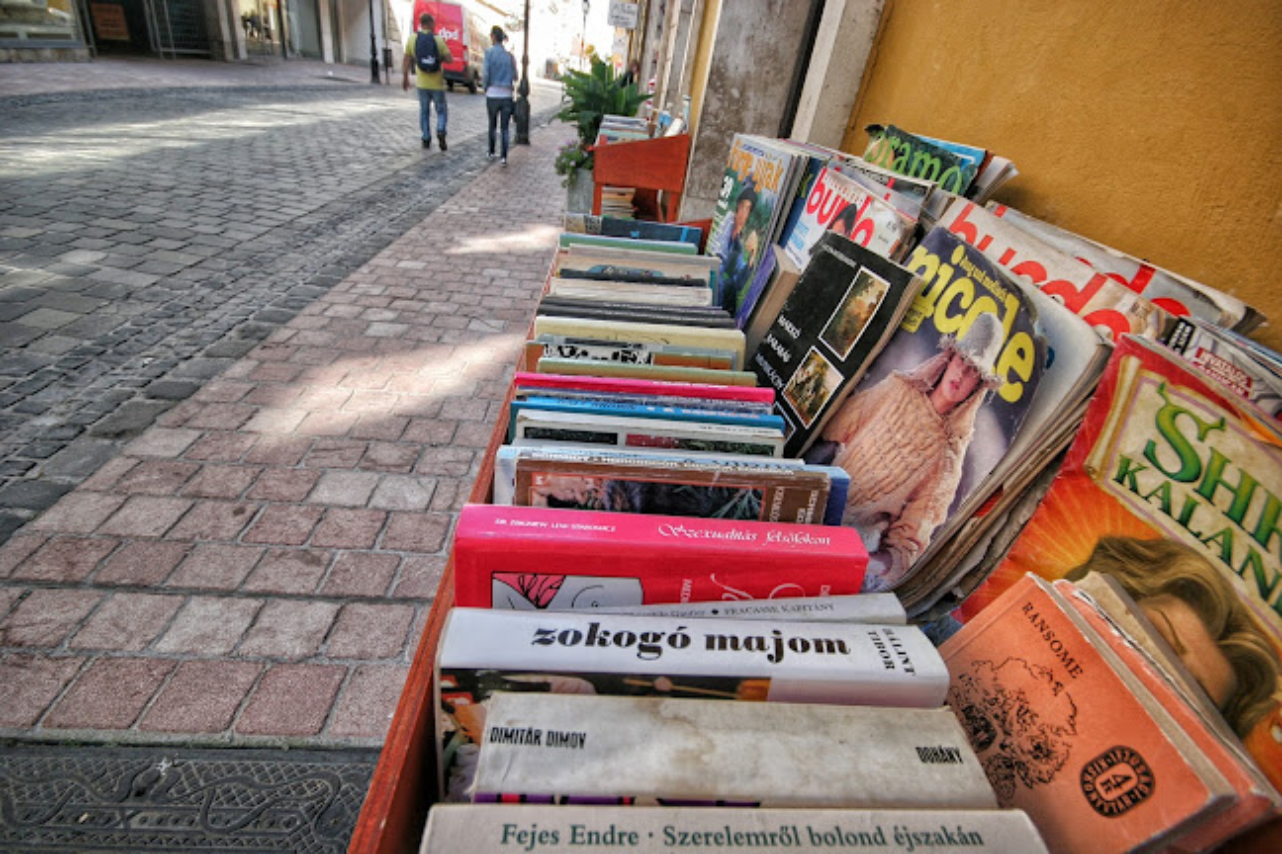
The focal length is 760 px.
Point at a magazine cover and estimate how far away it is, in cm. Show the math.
Pixel: (932, 406)
Endpoints: (865, 588), (992, 263)
Apparent size = √((992 − 865)² + (588 − 263)²) = 349 px
Real size ≈ 21.8 cm
Depth = focal length × real size / apparent size = 760 × 21.8 / 349 = 47.5 cm
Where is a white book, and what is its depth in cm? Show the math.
Pixel: (727, 752)
Endpoints: (481, 744), (980, 768)
Apparent size = √((980 − 481)² + (768 − 744)²) = 500 px
Real size ≈ 21.0 cm
Depth = focal length × real size / apparent size = 760 × 21.0 / 500 = 31.9 cm
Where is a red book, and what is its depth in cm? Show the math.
Pixel: (643, 560)
Endpoints: (454, 552), (865, 560)
Apparent size = √((865 − 454)² + (560 − 552)²) = 411 px
Real size ≈ 21.5 cm
Depth = focal length × real size / apparent size = 760 × 21.5 / 411 = 39.8 cm
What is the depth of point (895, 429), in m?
0.497
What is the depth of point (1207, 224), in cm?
44.8
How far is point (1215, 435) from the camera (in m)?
0.313
